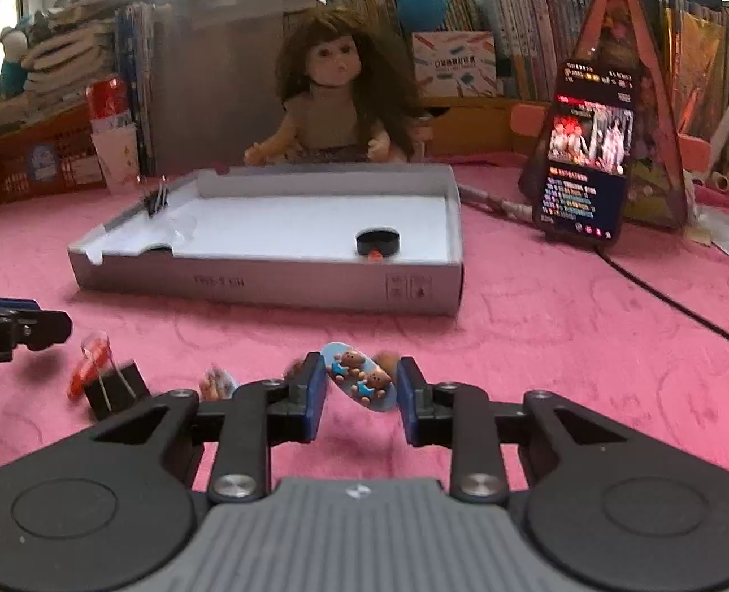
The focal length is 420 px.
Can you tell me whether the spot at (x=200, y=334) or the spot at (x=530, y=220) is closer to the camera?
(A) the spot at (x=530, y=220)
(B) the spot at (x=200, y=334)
(B)
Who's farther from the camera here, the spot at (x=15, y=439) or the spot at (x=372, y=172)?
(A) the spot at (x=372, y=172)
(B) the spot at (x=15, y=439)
(A)
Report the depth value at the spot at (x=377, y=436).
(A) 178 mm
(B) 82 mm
(A)
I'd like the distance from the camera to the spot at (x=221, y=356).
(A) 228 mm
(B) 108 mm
(A)
